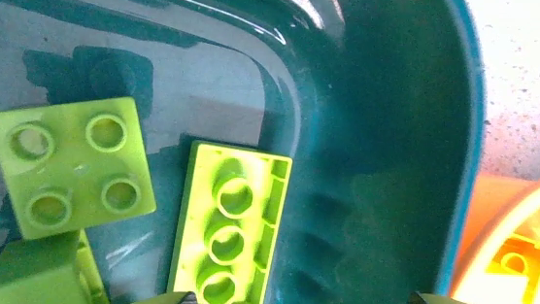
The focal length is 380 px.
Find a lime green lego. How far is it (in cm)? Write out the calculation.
Pixel: (74, 163)
Endpoints: (59, 105), (85, 228)
Size in the image = sqrt((85 - 59)**2 + (228 - 105)**2) = 126 px
Actual size ~ 3.2 cm
Distance from the camera = focal length * actual size / size in the image = 380 * 3.2 / 126 = 9.7 cm
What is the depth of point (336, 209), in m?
0.134
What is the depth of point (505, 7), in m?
0.179
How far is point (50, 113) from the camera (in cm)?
9.2
